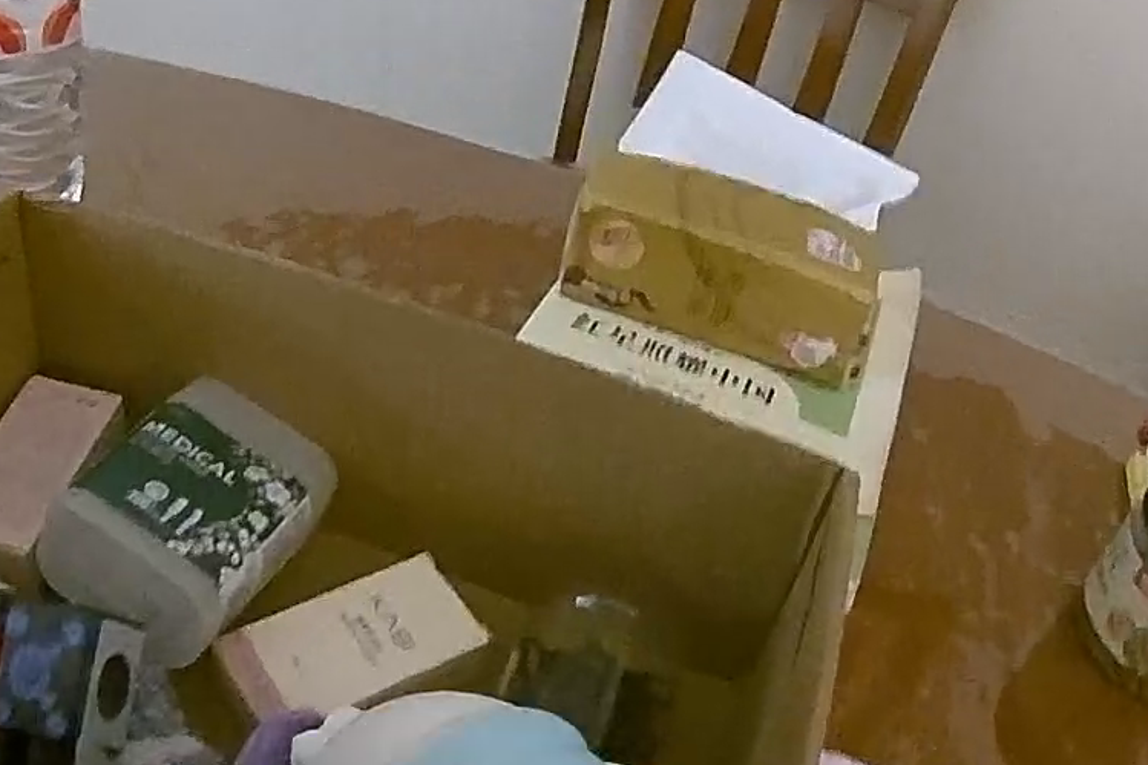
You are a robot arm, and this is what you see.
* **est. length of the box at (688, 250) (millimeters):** 132
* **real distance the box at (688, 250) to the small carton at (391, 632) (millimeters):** 215
